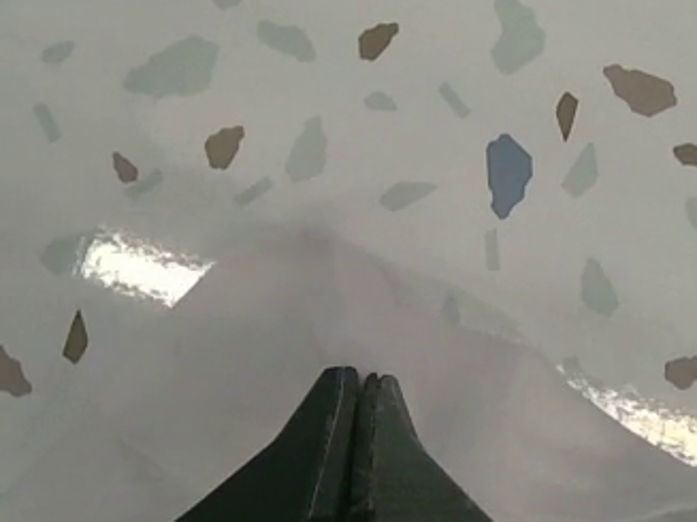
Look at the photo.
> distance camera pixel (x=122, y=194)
approximately 0.215 metres
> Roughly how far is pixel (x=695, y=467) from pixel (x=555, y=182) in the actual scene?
approximately 0.084 metres
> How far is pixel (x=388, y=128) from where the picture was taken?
approximately 0.217 metres
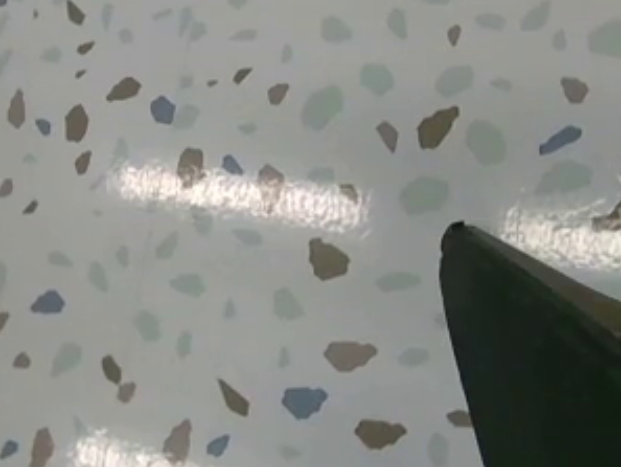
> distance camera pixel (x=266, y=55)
approximately 0.363 metres
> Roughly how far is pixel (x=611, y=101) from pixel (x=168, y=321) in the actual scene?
approximately 0.199 metres
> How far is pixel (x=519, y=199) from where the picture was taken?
approximately 0.318 metres
